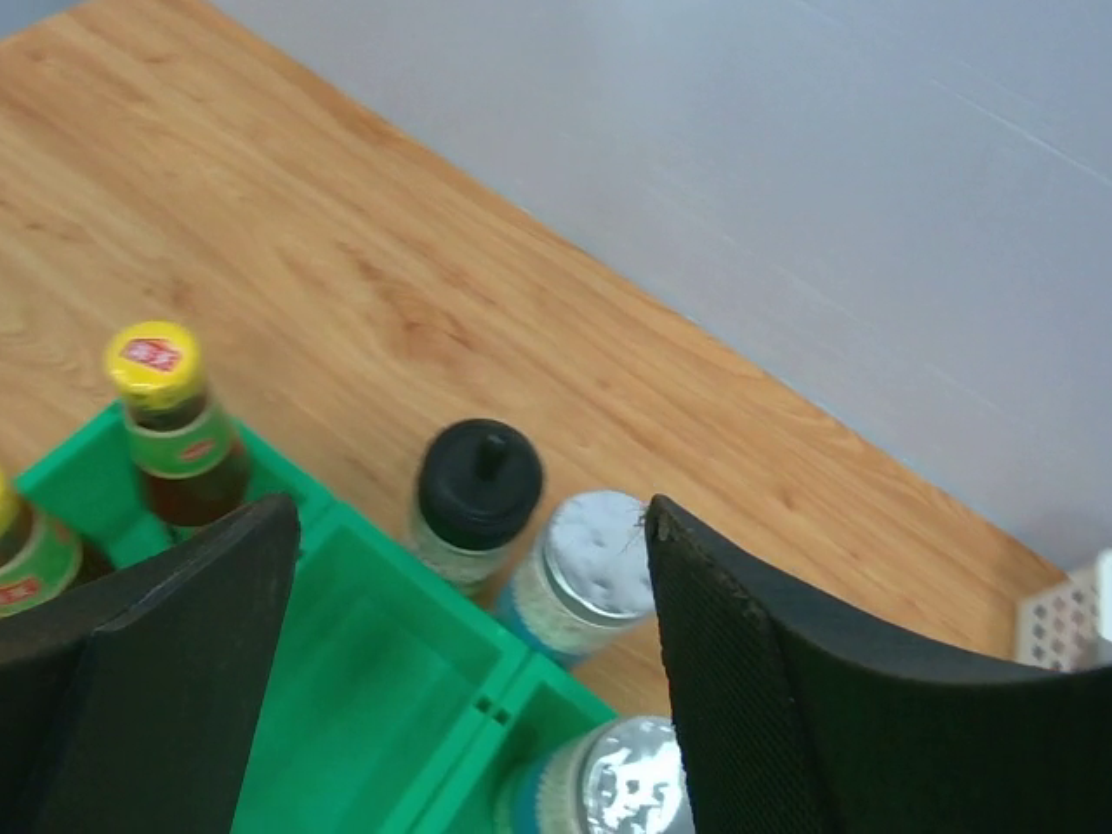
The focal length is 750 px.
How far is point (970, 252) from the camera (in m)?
0.423
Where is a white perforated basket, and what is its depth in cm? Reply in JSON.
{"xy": [1065, 615], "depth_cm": 45.5}
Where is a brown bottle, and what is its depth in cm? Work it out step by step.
Location: (190, 456)
Edge pixels: (131, 445), (217, 404)
Apparent size = √((217 − 131)² + (445 − 404)²) = 95 px
Real size ≈ 3.7 cm
Distance = focal length × real size ÷ apparent size = 750 × 3.7 ÷ 95 = 29.2 cm
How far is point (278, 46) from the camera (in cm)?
65.0
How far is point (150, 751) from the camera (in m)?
0.089
